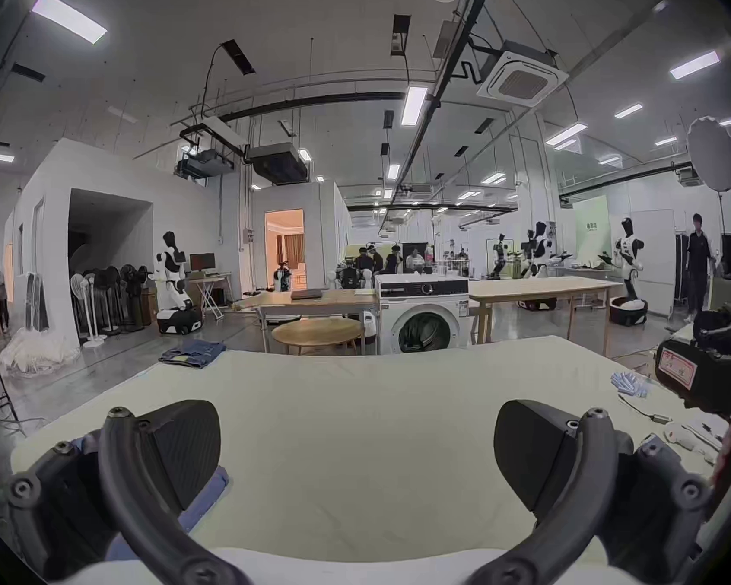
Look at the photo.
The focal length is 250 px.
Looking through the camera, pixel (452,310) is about 1.51 m away.
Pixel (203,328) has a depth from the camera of 3.34 m.
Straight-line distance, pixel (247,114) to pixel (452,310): 4.40 m.
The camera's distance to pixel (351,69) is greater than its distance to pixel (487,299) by 1.59 m.
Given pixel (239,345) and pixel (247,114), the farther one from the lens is pixel (247,114).
